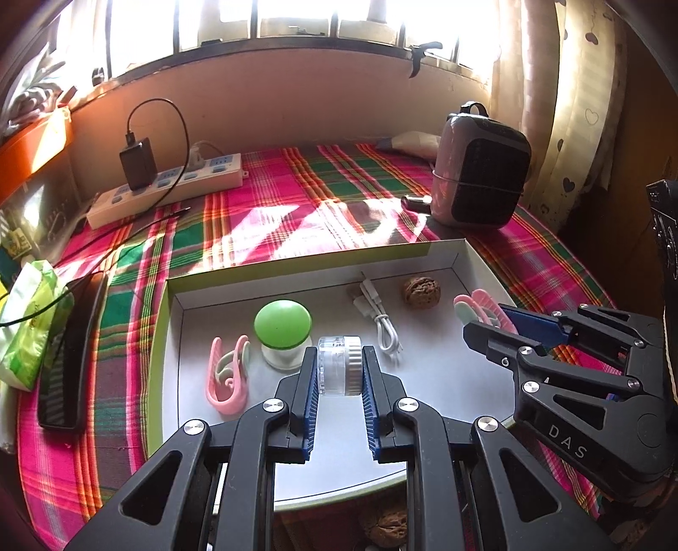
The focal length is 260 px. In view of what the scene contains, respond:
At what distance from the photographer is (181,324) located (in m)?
0.167

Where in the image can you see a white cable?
[382, 322]

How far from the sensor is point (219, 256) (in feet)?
0.717

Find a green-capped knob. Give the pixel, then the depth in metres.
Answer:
[282, 329], 0.142 metres

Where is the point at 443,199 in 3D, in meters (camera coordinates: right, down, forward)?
(0.111, -0.094, 0.251)

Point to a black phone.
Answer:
(70, 348)

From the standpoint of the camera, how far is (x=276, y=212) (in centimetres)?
26.9

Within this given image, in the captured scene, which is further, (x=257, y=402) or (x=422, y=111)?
(x=422, y=111)

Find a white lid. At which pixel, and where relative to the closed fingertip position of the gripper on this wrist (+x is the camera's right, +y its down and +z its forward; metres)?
(339,371), offset (0.001, -0.002, -0.031)

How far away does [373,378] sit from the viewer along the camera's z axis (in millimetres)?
93

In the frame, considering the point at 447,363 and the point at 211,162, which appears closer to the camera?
the point at 447,363

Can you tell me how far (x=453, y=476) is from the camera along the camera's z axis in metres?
0.047

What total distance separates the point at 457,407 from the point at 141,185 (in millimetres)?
436

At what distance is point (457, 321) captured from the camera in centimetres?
19.0

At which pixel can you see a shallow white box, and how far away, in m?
[462,259], 0.210 m

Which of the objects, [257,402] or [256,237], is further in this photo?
[256,237]

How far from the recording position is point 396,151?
0.425 m

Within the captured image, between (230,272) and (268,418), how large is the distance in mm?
119

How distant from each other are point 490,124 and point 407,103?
0.317 meters

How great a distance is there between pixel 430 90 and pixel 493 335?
1.739 ft

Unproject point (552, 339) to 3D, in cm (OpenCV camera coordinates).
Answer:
(12.7, 3.0, 11.5)

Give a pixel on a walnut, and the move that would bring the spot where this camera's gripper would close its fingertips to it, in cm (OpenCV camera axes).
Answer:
(422, 290), offset (6.0, -3.3, 4.9)

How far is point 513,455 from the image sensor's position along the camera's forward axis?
0.049 m
